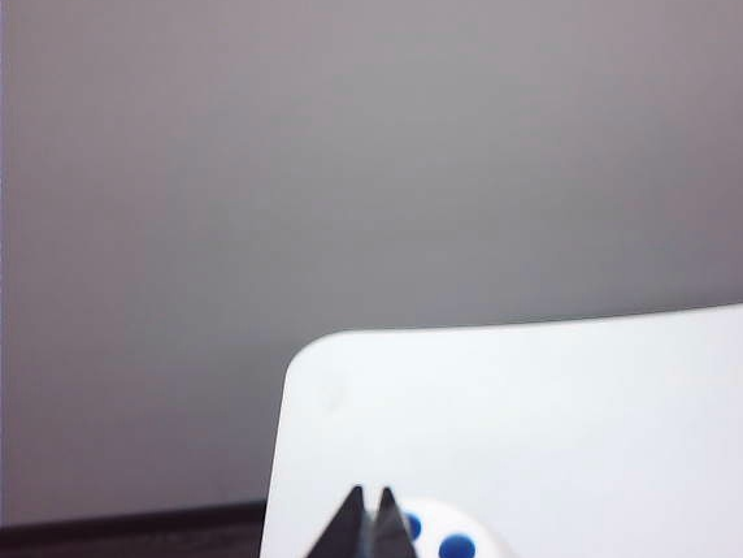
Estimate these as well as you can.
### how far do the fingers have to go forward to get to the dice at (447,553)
Approx. 9.0 centimeters.

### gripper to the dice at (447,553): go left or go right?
From what I can see, right.

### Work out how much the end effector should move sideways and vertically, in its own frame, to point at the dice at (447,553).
It's 1.7 centimeters to the right and 13.6 centimeters down.

